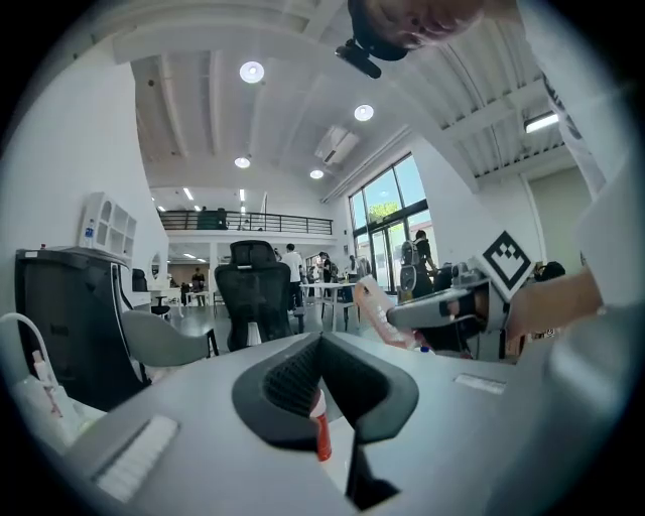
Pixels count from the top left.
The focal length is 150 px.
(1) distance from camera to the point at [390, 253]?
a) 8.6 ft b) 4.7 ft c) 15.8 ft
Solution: c) 15.8 ft
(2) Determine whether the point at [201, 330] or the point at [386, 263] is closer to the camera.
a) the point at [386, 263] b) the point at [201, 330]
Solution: b) the point at [201, 330]
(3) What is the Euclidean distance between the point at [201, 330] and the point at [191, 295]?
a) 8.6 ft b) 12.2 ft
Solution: b) 12.2 ft
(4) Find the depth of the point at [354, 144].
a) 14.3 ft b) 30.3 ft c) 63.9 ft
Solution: a) 14.3 ft
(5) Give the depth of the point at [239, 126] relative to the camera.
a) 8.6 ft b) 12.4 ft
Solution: b) 12.4 ft
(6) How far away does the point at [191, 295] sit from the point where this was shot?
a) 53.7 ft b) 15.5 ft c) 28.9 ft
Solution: b) 15.5 ft
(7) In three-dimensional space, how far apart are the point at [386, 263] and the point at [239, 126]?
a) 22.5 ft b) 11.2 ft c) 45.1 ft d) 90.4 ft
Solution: a) 22.5 ft
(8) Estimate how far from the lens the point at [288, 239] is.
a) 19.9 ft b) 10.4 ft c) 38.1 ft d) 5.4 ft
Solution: a) 19.9 ft
